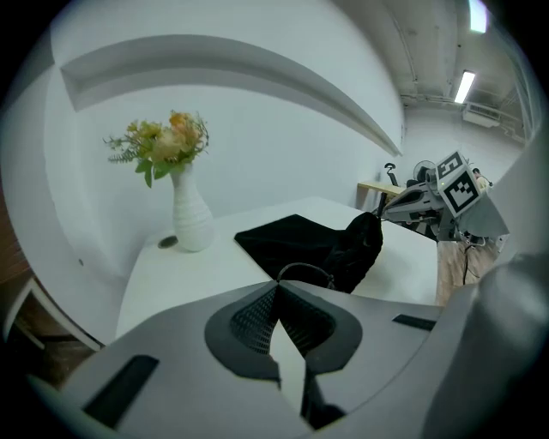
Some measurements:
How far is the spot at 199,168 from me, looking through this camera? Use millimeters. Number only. 517
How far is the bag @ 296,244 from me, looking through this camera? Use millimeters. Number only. 317
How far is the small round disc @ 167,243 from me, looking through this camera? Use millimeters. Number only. 313
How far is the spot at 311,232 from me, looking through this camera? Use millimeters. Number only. 375
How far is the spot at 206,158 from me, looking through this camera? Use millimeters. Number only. 519
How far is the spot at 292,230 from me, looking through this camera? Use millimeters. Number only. 389
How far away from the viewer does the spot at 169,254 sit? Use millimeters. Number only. 271
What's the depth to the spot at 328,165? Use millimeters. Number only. 1024
